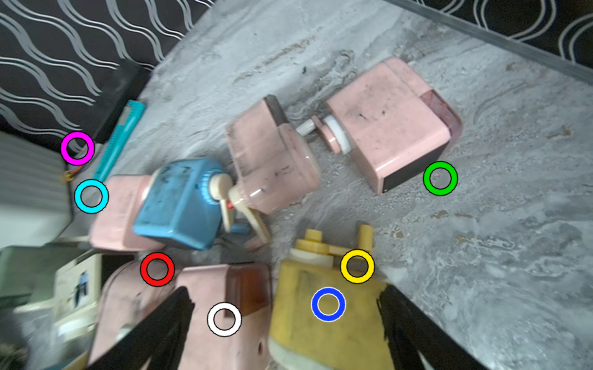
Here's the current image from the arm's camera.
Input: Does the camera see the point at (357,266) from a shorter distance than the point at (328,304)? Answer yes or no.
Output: No.
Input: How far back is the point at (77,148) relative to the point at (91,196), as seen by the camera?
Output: Roughly 0.078 m.
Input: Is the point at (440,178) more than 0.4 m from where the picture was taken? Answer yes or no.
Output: No.
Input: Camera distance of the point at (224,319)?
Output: Roughly 0.146 m.
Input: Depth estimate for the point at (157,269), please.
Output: Roughly 0.196 m.
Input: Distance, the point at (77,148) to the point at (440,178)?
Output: Roughly 0.605 m.
